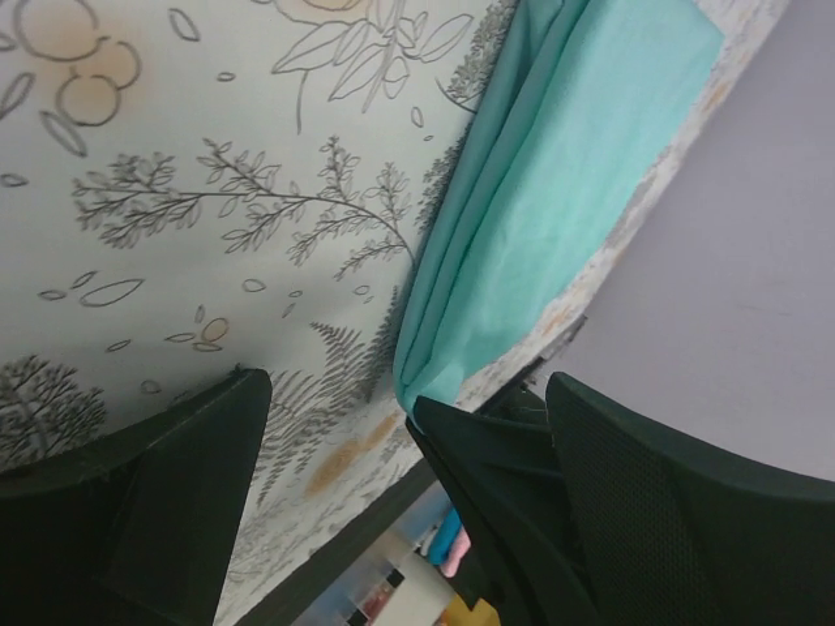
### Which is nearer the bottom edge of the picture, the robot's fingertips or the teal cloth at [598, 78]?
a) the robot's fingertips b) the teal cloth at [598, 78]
a)

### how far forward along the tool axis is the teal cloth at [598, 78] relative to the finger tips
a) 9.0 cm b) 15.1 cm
a)

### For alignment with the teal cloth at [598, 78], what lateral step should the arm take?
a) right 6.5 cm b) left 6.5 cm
a)

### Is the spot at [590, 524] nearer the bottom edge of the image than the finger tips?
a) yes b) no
a)

